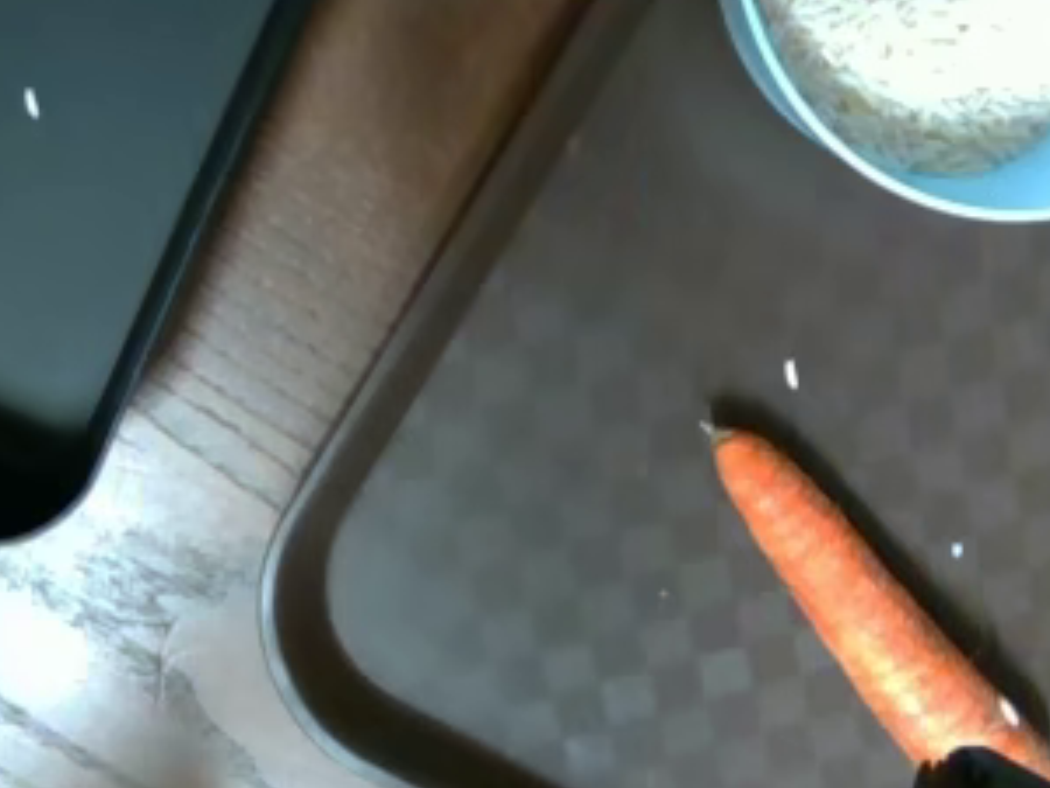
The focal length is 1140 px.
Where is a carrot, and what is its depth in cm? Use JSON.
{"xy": [939, 709], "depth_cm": 26.4}
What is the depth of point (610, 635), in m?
0.28
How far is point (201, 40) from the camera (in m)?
0.25
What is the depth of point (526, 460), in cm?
27.1
